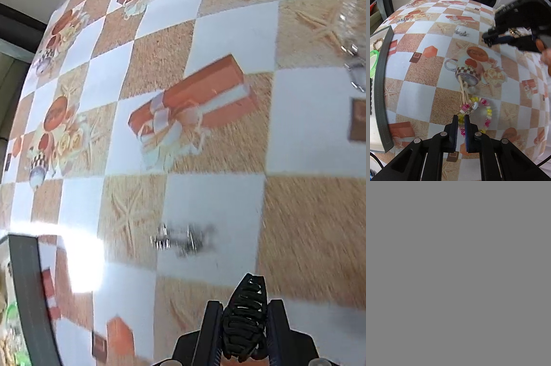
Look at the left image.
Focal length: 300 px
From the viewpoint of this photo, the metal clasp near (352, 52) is 0.138 meters away.
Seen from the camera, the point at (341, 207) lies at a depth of 0.128 meters.
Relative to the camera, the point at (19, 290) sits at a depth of 0.249 meters.
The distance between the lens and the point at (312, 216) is 0.136 meters.
